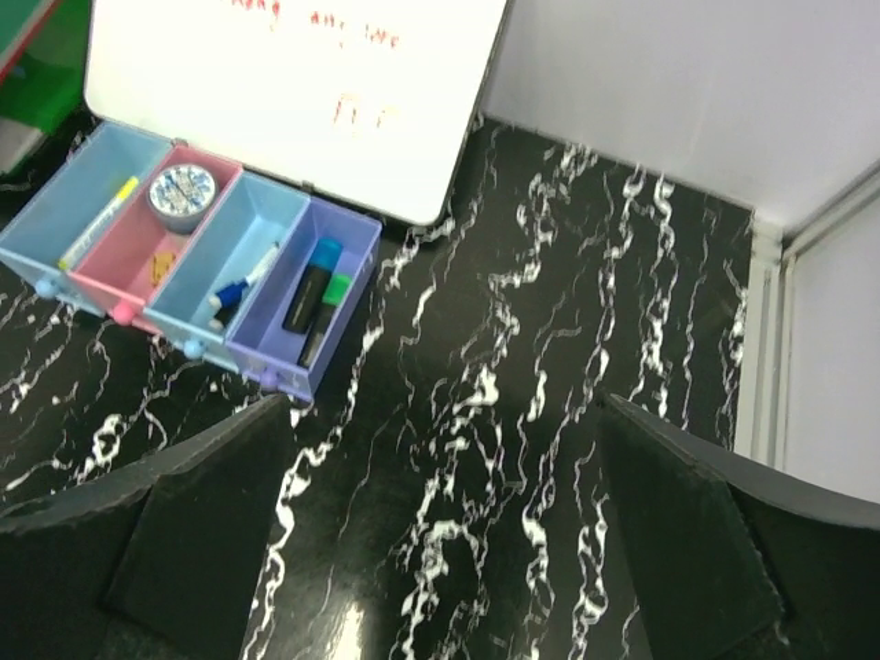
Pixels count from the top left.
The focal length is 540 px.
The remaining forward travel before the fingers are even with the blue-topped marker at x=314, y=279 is 12.2 in.
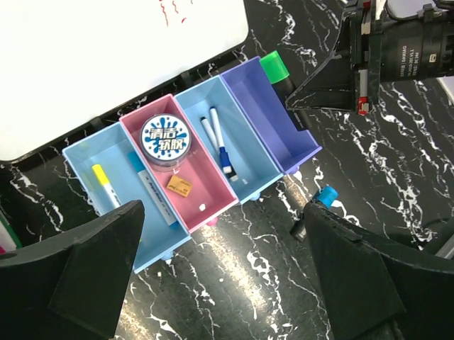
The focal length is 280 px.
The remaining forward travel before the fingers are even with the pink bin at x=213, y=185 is 6.5 in.
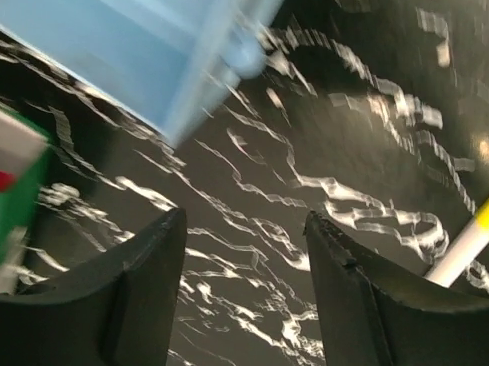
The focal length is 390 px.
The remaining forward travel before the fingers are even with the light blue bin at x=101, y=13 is 5.0 in.
